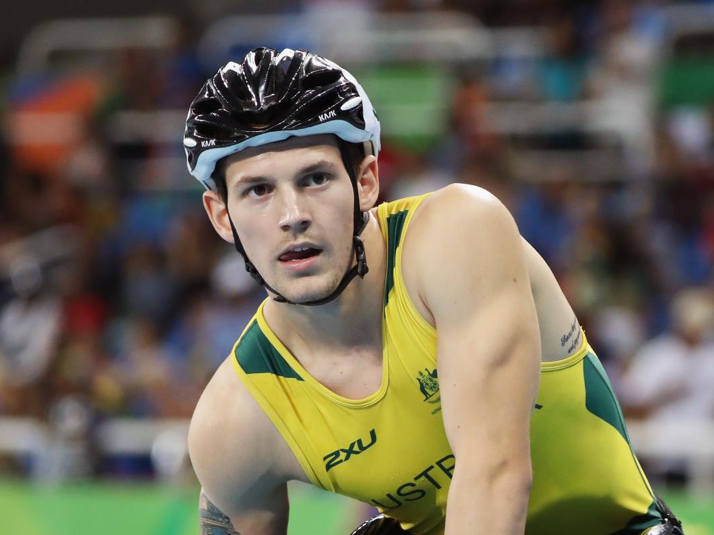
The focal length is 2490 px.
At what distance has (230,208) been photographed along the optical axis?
6701 millimetres

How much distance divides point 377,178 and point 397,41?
52.9 ft

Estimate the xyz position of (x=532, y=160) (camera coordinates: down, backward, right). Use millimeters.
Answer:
(-904, -20945, 1482)

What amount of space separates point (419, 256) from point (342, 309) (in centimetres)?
41

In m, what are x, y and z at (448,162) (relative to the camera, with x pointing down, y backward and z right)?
(-0.84, -19.81, 0.72)

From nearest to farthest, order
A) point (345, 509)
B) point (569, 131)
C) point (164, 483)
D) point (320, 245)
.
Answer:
1. point (320, 245)
2. point (345, 509)
3. point (164, 483)
4. point (569, 131)

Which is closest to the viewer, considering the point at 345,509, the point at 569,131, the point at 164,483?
the point at 345,509

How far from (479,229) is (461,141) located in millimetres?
13561

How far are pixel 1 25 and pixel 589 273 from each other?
13.9 meters

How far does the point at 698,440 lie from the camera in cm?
1482

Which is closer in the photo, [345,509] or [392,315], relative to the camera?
[392,315]

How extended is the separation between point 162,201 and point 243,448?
15059 mm

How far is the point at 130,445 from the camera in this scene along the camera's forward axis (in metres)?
16.6

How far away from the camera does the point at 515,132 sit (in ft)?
69.3

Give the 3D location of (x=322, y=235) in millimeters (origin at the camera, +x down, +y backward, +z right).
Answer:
(-83, -6528, -91)

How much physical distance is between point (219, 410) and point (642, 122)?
45.1 feet

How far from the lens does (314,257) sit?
6551 mm

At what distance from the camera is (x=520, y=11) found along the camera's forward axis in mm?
23632

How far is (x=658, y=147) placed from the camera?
19784 millimetres

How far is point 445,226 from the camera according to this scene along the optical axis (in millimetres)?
6479

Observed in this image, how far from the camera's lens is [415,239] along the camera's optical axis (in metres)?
6.71

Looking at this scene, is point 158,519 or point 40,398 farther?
point 40,398

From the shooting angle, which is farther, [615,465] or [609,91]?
[609,91]
